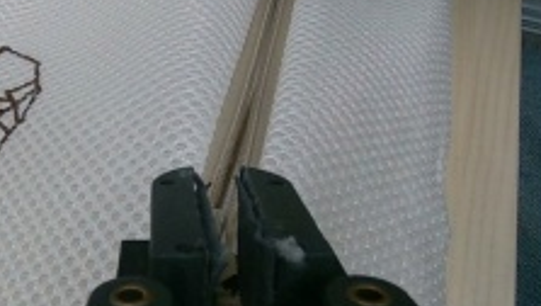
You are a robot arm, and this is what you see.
[INFO] greater camera distance (the spot at pixel 277,108, the spot at pixel 156,270): The spot at pixel 277,108
[INFO] the spot at pixel 304,246 distance from viewpoint: 0.082 m
[INFO] camera range to the beige zipper near 255,76: 0.200 m
[INFO] camera depth of the spot at pixel 76,25: 0.207 m
[INFO] the spot at pixel 137,159 depth value: 0.173 m
